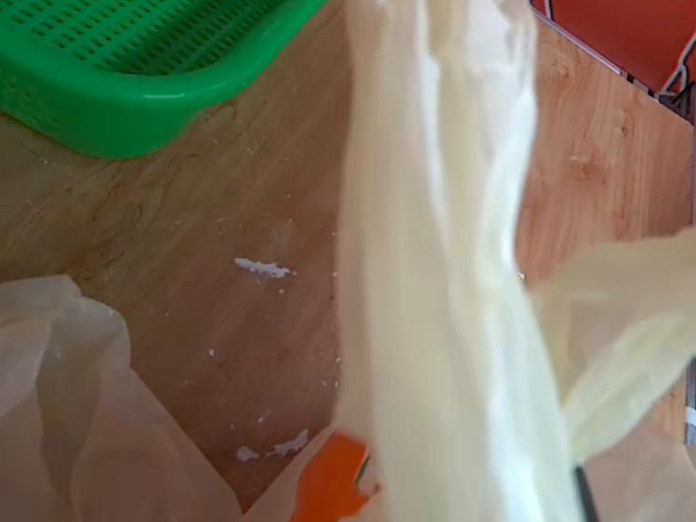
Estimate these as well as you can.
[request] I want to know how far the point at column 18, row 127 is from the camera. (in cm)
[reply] 37.9
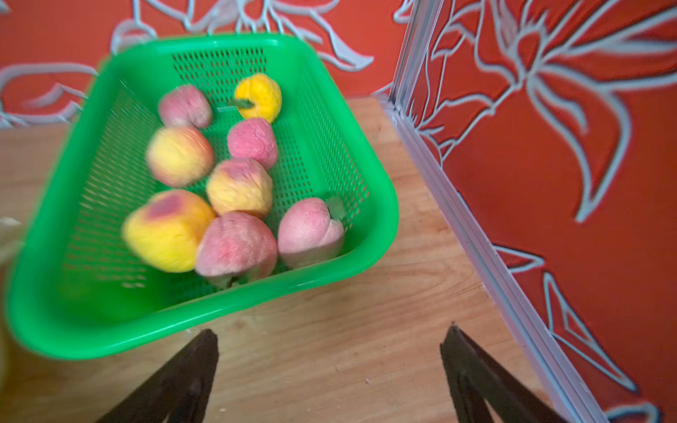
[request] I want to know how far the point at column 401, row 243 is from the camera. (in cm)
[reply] 29.0
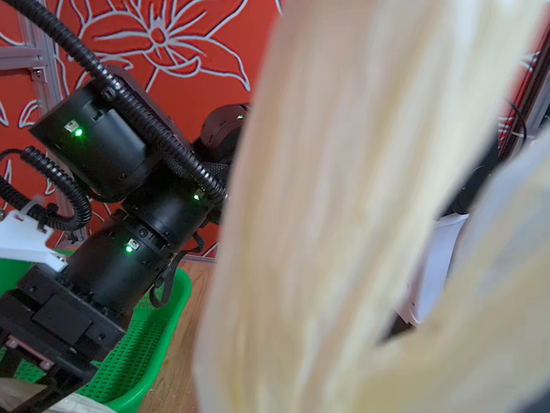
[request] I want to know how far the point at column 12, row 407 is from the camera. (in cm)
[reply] 20.6
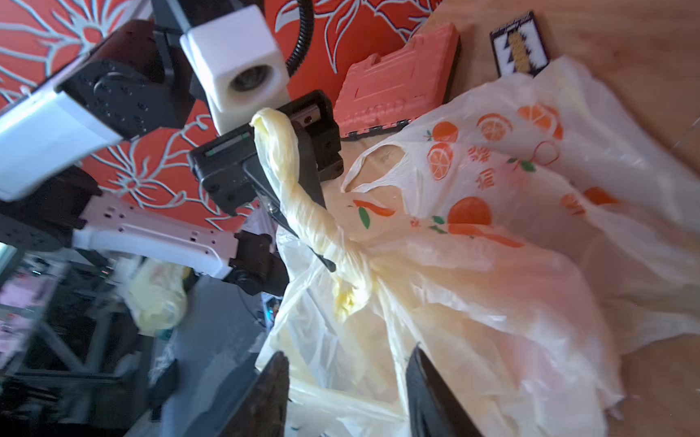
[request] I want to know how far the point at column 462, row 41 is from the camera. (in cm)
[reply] 54.8
